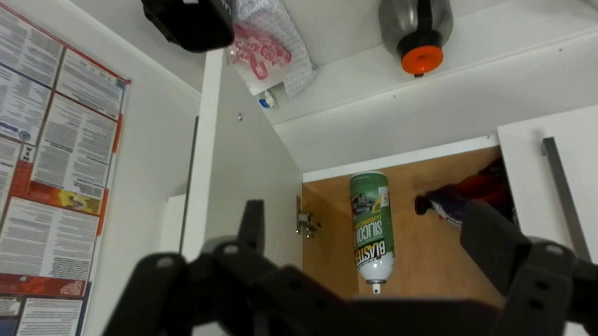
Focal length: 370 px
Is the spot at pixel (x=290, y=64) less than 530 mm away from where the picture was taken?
no
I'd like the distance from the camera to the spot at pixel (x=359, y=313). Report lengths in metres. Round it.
0.08 m
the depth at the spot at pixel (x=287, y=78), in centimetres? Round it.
105 cm
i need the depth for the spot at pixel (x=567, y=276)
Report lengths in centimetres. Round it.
10 cm
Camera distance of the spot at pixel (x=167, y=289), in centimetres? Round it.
10 cm
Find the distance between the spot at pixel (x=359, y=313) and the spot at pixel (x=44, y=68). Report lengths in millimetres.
771 mm
